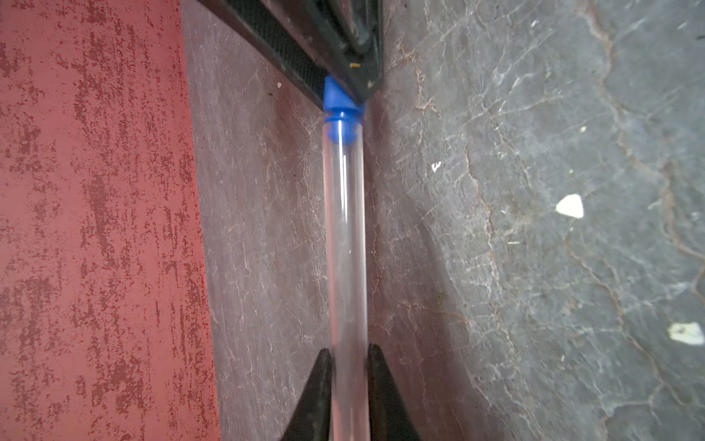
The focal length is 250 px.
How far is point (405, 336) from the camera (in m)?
0.15
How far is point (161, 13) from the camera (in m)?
0.45
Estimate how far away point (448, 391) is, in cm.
13.6
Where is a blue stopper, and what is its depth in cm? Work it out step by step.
Position in the image: (343, 112)
Opposite edges: (324, 109), (364, 111)
Span in the image = √((364 − 324)² + (111 − 109)²) = 40 px
Physical span ≈ 1.5 cm
Distance from the camera = focal length × physical span ÷ span in the image = 250 × 1.5 ÷ 40 = 9.4 cm
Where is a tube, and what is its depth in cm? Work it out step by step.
Position in the image: (343, 184)
Opposite edges: (328, 275), (366, 274)
Span in the image = √((366 − 328)² + (275 − 274)²) = 38 px
Physical span ≈ 1.4 cm
Distance from the camera = focal length × physical span ÷ span in the image = 250 × 1.4 ÷ 38 = 9.2 cm
